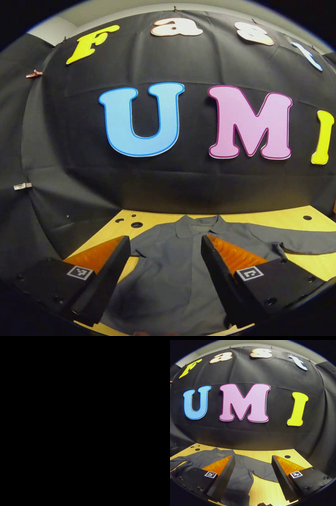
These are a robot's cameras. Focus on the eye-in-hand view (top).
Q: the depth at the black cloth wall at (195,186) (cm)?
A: 61 cm.
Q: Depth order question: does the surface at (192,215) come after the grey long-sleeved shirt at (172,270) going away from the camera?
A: Yep.
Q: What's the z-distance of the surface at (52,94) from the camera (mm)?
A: 520 mm.
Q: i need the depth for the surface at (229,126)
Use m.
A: 0.48 m.
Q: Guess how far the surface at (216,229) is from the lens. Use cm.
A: 51 cm.
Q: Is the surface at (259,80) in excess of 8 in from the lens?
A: Yep.
